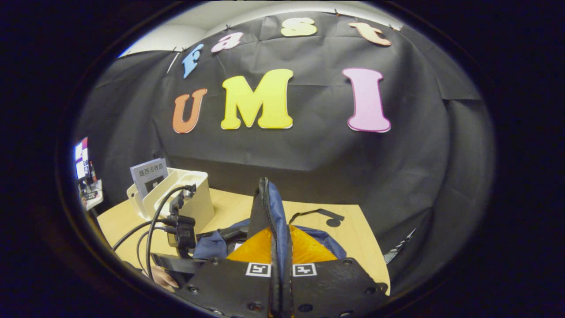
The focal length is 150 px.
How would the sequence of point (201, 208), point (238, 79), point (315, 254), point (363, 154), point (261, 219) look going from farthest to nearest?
point (238, 79) > point (363, 154) > point (201, 208) > point (261, 219) > point (315, 254)

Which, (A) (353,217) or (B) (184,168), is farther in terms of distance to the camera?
(B) (184,168)

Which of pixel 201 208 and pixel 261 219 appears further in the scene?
pixel 201 208

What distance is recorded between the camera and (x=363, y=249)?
336 millimetres

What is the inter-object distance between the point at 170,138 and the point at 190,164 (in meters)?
0.321

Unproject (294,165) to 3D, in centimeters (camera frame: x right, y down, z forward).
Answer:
(5.7, -2.9, 56.4)

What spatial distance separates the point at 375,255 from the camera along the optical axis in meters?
0.297

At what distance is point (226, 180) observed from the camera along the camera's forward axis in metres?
0.705

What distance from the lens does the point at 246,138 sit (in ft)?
1.997

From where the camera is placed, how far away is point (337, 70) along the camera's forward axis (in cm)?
40.3

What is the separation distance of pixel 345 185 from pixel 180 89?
121.8 centimetres

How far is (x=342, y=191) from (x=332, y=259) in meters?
0.541

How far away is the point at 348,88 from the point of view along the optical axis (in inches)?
15.86

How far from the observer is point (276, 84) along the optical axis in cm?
49.9

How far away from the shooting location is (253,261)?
0.256ft

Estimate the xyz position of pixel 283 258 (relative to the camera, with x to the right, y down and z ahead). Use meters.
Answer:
(0.002, 0.068, 0.084)

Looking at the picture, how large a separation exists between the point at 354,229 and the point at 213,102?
91.8 centimetres

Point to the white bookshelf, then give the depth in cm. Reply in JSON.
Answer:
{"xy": [202, 206], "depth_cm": 41.7}
